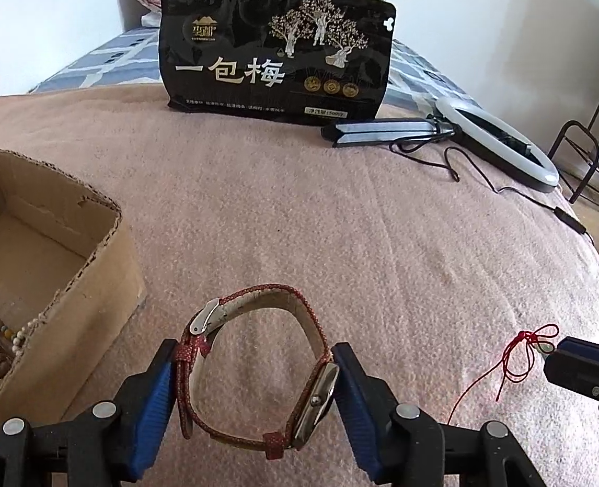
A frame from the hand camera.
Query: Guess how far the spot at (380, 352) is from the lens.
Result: Its depth is about 6.7 inches.
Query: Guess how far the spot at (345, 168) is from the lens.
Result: Its depth is about 11.5 inches.
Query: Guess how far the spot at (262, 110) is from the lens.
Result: Its depth is about 12.8 inches.
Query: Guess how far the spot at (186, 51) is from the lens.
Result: Its depth is about 10.7 inches.
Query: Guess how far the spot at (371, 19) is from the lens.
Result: Its depth is about 10.3 inches.
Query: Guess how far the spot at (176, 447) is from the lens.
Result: Its depth is about 4.5 inches.
